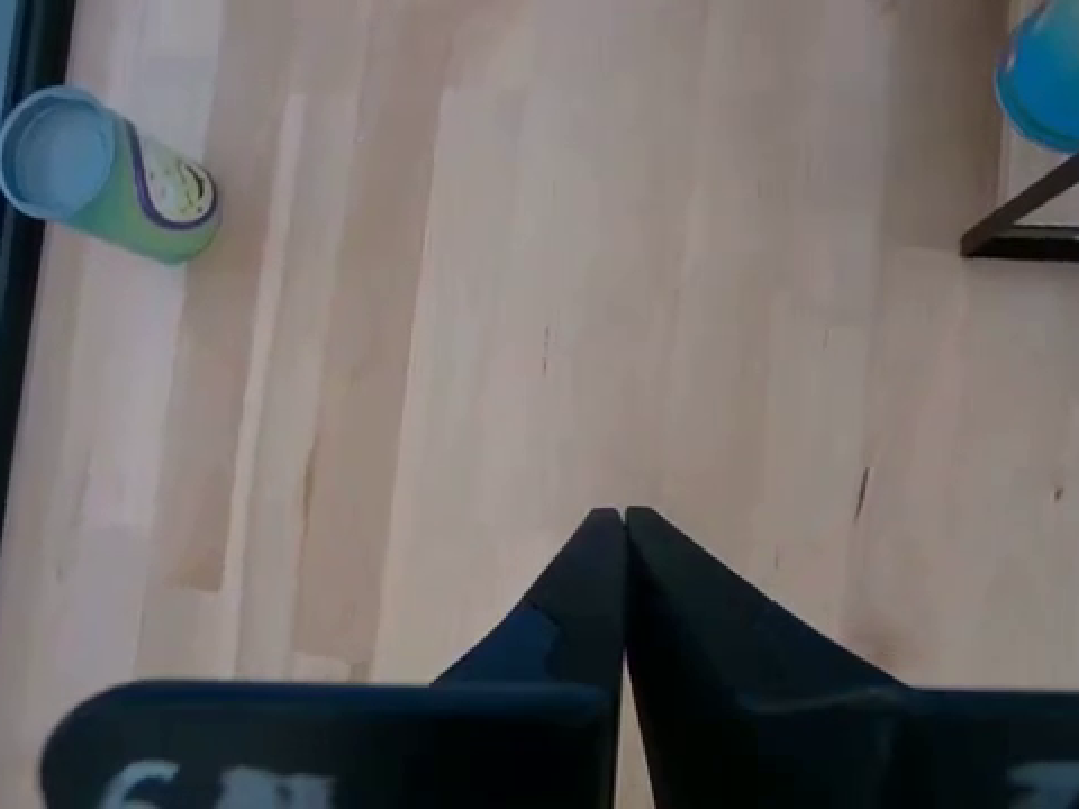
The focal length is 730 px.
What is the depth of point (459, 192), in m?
0.40
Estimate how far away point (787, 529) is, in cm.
35.8
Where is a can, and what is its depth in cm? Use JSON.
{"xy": [88, 176], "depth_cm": 34.6}
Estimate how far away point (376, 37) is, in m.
0.41
